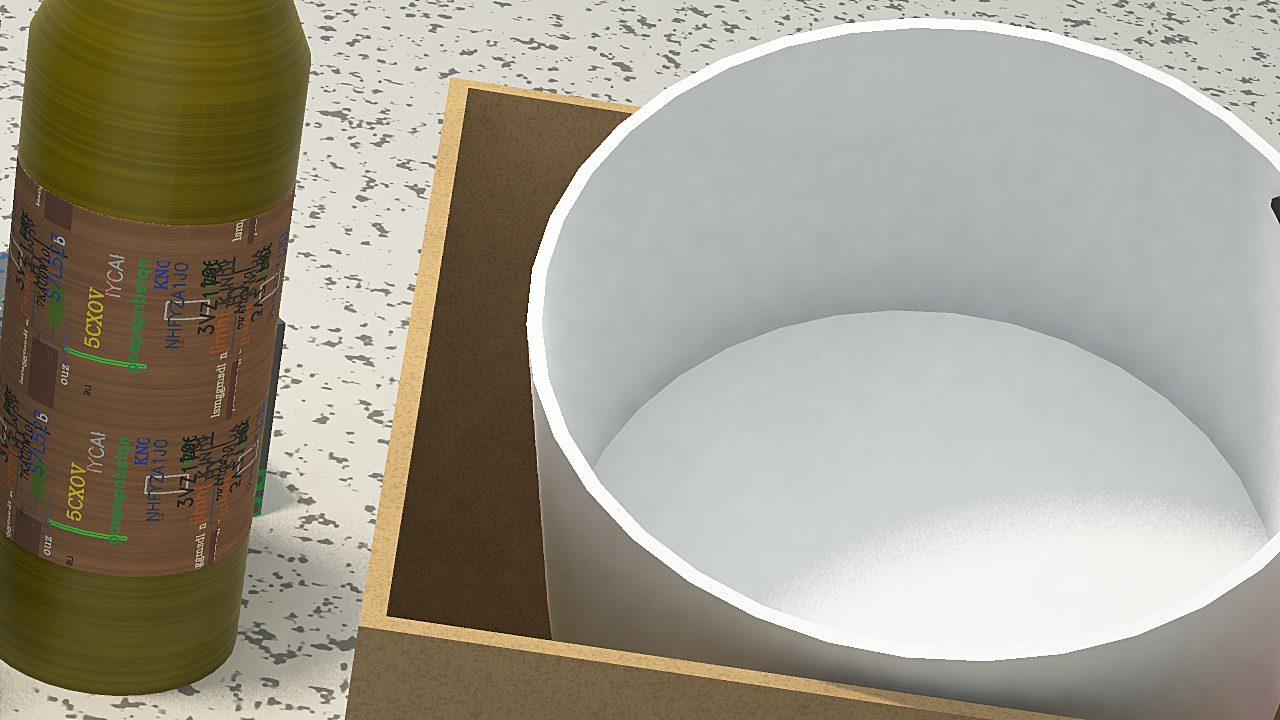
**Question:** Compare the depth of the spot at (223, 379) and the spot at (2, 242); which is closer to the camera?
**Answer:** the spot at (223, 379)

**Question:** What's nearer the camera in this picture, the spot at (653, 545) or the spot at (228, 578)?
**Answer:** the spot at (653, 545)

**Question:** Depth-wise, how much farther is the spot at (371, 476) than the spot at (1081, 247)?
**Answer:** approx. 342 millimetres

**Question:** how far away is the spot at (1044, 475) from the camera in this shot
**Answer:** approx. 826 millimetres

